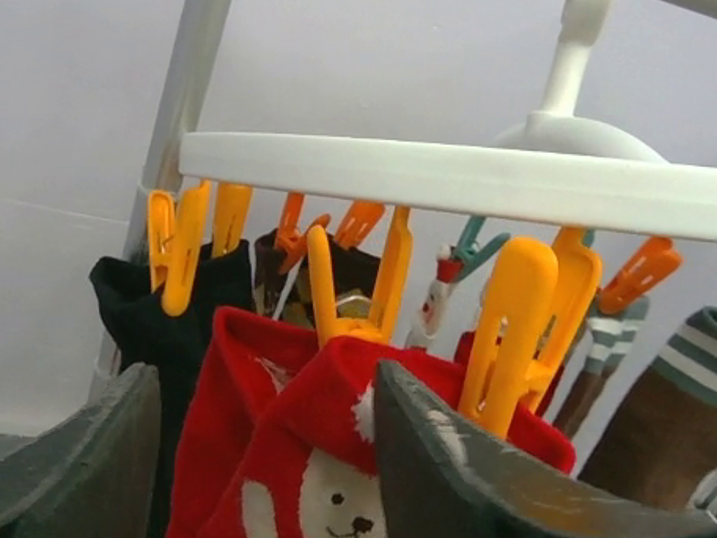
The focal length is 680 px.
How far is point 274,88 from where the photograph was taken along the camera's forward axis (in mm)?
576

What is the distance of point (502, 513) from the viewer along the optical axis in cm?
7.2

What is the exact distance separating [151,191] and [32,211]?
0.312 meters

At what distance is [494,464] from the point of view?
0.300 ft

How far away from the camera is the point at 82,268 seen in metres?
0.604

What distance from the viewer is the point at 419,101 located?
615mm

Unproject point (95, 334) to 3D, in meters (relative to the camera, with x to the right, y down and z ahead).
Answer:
(-0.258, 0.064, 0.636)

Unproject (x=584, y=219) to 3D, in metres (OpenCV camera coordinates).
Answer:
(0.054, -0.012, 0.174)

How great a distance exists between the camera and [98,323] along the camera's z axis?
63.2cm

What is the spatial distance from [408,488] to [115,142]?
518 millimetres

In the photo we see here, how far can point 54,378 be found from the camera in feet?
2.117

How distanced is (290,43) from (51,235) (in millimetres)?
269

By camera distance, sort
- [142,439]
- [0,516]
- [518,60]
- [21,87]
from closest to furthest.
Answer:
[0,516]
[142,439]
[21,87]
[518,60]

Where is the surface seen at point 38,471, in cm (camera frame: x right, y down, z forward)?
(-4.1, 2.6, 8.2)

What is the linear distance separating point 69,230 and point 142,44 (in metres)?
0.177

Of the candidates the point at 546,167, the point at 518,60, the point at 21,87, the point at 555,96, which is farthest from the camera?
the point at 518,60

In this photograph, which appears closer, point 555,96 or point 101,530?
point 101,530

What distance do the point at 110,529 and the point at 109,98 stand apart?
50.7 centimetres

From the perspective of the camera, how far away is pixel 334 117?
23.63 inches

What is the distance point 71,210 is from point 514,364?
1.646 feet

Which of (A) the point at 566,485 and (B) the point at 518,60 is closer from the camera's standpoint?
(A) the point at 566,485

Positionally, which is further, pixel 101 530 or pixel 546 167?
pixel 546 167

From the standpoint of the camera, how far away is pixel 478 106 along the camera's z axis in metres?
0.633
